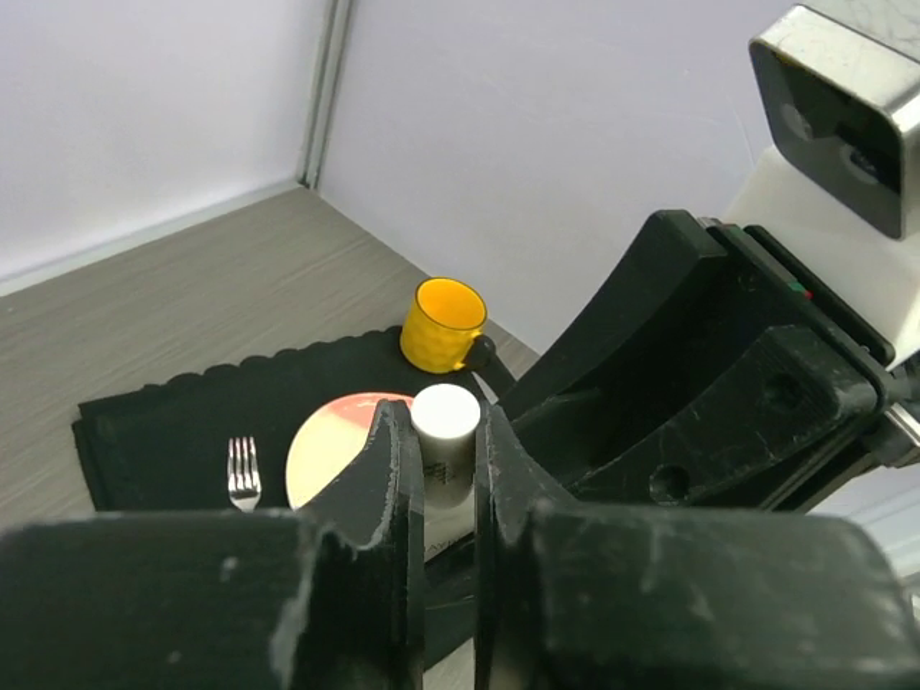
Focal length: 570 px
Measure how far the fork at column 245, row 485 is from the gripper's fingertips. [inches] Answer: 16.7
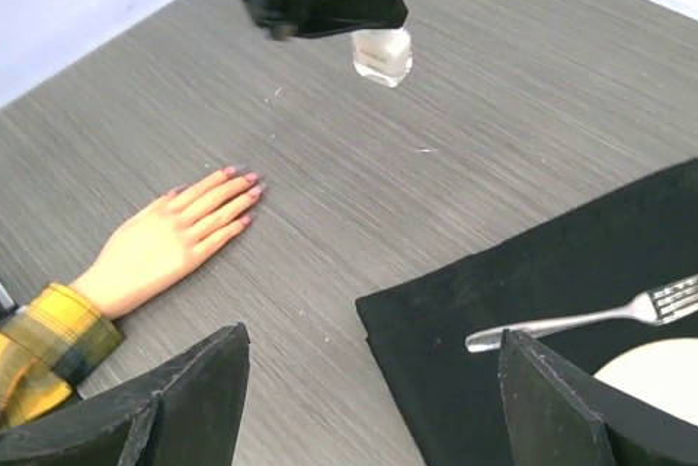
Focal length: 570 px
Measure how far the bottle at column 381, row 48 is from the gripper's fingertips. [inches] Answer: 10.2
